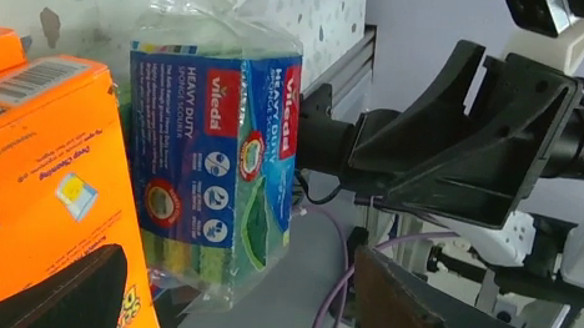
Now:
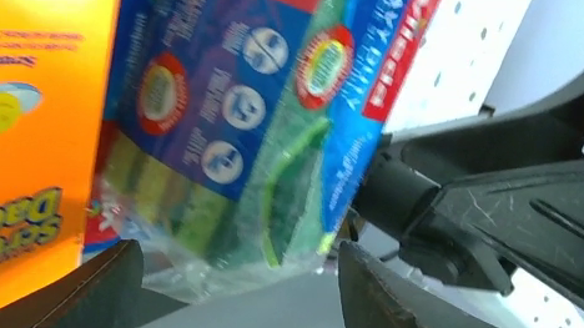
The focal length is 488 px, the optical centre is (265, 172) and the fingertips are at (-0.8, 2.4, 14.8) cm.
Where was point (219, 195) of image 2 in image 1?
[218, 248]
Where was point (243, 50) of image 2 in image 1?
[205, 167]
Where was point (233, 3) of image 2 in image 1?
[187, 141]
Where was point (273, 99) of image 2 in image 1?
[231, 188]
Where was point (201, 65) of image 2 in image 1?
[182, 181]
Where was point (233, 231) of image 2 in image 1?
[233, 262]
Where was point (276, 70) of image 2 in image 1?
[226, 172]
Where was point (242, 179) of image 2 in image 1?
[229, 235]
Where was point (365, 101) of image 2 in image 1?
[278, 153]
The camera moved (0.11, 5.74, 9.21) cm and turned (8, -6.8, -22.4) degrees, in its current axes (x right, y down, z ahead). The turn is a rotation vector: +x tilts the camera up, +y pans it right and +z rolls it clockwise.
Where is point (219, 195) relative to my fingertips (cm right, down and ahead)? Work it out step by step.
In image 1: (218, 248)
Lens distortion: small
Corrected for the turn = (218, 248) rotated by (-8, 6.8, 22.4) degrees = (235, 304)
Shift in y = 304 - 195 = 109 px
Pixels from centre = 304 - 172 = 132 px
Depth = (focal length * move down - pixels from centre * move ahead) / shift = (488 * 5.74 - 132 * 9.21) / 109 = (2801.12 - 1215.72) / 109 = 1585.4 / 109 = 14.5 cm
Right of the camera = (x - centre x) * depth / focal length = (219 - 265) * 14.5 / 488 = -1.4 cm
Down from the camera = (y - centre y) * depth / focal length = (195 - 172) * 14.5 / 488 = 0.7 cm
From the fingertips = (right, down, depth) - fingertips = (-1.4, 0.7, 14.5) - (-0.8, 2.4, 14.8) = (-0.6, -1.7, -0.3) cm
If I closed now, would that point be between the fingertips? maybe
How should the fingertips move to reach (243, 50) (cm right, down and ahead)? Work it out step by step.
In image 1: (205, 167)
Lens distortion: small
Corrected for the turn = (205, 167) rotated by (-8, 6.8, 22.4) degrees = (255, 222)
Shift in y = 222 - 50 = 172 px
Pixels from centre = 222 - 172 = 50 px
Depth = (focal length * move down - pixels from centre * move ahead) / shift = (488 * 5.74 - 50 * 9.21) / 172 = (2801.12 - 460.5) / 172 = 2340.62 / 172 = 13.6 cm
Right of the camera = (x - centre x) * depth / focal length = (243 - 265) * 13.6 / 488 = -0.6 cm
Down from the camera = (y - centre y) * depth / focal length = (50 - 172) * 13.6 / 488 = -3.4 cm
From the fingertips = (right, down, depth) - fingertips = (-0.6, -3.4, 13.6) - (-0.8, 2.4, 14.8) = (0.2, -5.8, -1.2) cm
If I closed now, would that point be between the fingertips? no
